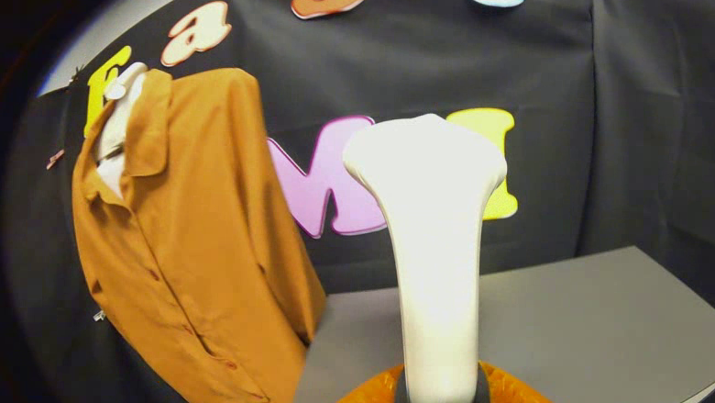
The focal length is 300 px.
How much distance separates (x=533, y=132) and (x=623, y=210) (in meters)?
0.368

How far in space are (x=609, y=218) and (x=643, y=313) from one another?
576mm

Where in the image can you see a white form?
[116, 131]

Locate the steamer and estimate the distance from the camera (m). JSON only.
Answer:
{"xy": [438, 282], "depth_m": 0.110}

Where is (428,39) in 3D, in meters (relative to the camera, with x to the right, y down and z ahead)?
(0.129, -0.441, 0.597)

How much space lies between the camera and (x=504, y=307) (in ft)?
1.057

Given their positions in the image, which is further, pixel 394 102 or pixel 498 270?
pixel 498 270

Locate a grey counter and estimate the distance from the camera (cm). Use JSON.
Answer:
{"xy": [611, 328], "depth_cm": 21.5}

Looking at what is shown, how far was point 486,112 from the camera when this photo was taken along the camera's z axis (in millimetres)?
636

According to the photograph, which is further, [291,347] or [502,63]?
[502,63]

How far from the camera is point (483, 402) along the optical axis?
0.267 ft

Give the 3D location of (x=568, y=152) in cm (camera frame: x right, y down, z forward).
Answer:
(54.3, -17.0, 64.6)

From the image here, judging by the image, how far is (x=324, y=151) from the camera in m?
0.707

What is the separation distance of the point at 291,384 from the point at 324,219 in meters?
0.488

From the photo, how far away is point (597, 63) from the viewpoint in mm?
549

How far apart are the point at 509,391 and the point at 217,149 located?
0.335 metres

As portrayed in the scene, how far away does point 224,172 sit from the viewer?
0.299m

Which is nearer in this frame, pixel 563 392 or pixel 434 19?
pixel 563 392

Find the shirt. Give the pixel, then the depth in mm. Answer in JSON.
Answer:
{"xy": [196, 245], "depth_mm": 313}

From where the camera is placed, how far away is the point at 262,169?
31.0cm

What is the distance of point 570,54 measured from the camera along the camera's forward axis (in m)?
0.560
